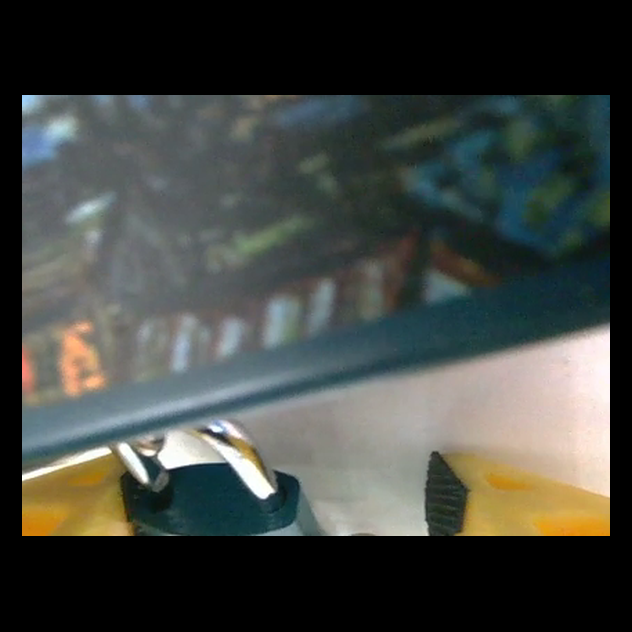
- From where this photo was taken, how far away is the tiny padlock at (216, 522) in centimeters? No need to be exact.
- Roughly 8 centimetres from the viewpoint.
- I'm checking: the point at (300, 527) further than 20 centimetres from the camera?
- no
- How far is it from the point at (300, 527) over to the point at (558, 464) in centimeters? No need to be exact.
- They're about 4 centimetres apart.
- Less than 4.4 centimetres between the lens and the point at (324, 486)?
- no
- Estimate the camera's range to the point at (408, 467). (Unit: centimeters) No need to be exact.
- It's 10 centimetres away.
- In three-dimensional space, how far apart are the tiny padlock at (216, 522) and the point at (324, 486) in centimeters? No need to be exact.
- Just about 3 centimetres.
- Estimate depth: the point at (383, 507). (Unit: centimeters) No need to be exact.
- It's roughly 10 centimetres from the lens.
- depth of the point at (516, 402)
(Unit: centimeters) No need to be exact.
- The camera is 9 centimetres from the point at (516, 402).
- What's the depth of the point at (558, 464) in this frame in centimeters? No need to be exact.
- That's 9 centimetres.
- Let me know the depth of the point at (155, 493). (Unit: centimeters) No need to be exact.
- Roughly 8 centimetres.
